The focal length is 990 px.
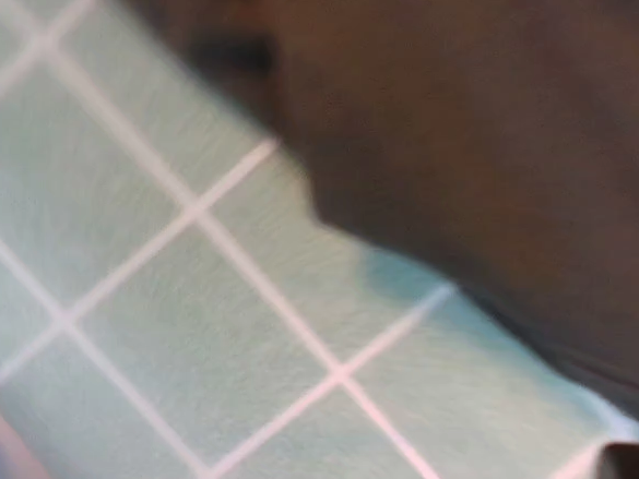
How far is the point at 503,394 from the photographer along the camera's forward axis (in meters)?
0.222

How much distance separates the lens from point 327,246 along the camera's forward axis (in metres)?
0.225

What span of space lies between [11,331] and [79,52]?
0.222 ft

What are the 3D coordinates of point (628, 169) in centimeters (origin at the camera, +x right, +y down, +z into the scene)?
(6.7, -1.5, 21.3)

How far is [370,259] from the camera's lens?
22.4 cm

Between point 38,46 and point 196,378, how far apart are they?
3.30 inches

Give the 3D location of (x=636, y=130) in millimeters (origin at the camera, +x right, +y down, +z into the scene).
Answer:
(69, -24, 212)

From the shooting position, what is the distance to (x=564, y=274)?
217 millimetres

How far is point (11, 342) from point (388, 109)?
10.5cm

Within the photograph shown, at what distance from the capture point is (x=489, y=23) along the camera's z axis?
0.702 ft

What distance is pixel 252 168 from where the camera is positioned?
0.226 metres

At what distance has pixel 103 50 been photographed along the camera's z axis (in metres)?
0.228

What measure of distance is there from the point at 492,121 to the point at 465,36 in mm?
19

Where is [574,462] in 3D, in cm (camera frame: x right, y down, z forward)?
(5.8, 5.1, 22.1)

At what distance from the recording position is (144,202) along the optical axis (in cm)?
23.1

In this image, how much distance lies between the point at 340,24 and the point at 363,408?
87mm

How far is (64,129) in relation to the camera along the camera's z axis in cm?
23.2

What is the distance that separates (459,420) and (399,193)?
2.12 inches
